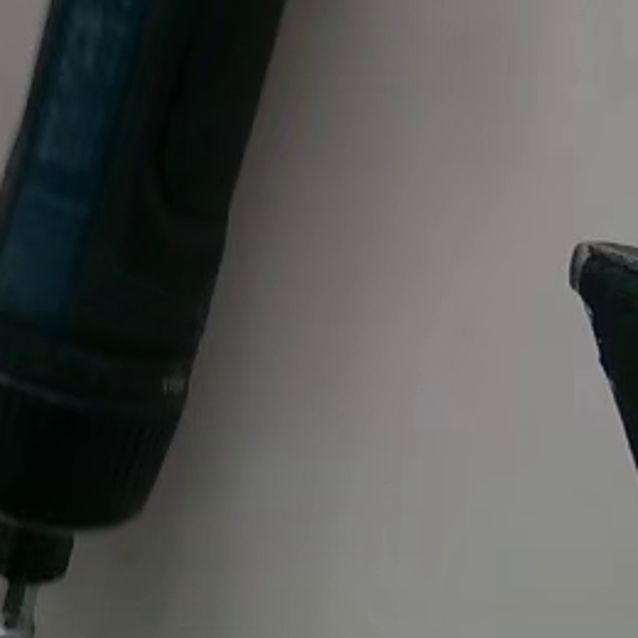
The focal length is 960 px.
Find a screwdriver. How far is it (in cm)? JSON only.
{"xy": [146, 111], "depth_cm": 13.2}
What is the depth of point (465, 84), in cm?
15.5
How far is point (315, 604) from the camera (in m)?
0.171
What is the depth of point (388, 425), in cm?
16.3
